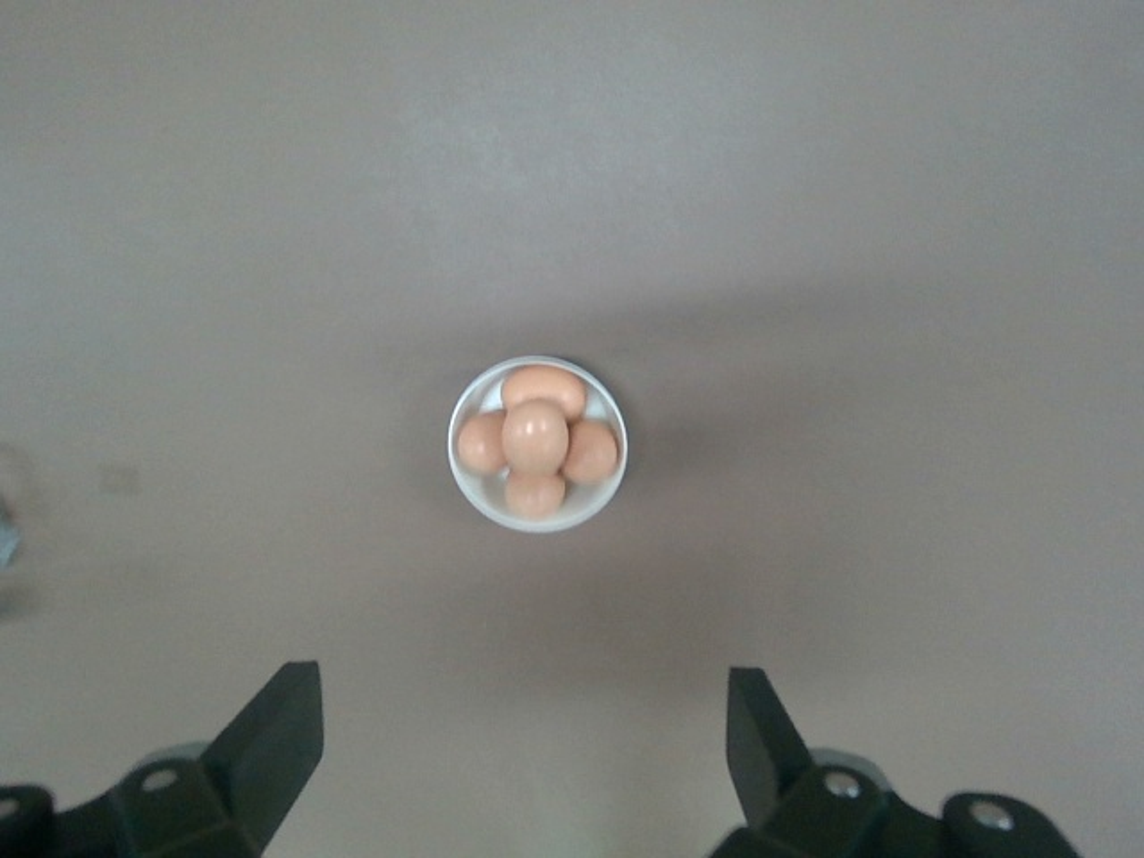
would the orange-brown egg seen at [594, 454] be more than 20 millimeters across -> Yes.
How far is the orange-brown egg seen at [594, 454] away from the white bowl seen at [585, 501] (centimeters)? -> 3.9
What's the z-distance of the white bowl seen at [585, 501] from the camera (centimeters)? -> 47.8
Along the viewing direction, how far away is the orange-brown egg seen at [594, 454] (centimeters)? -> 45.7
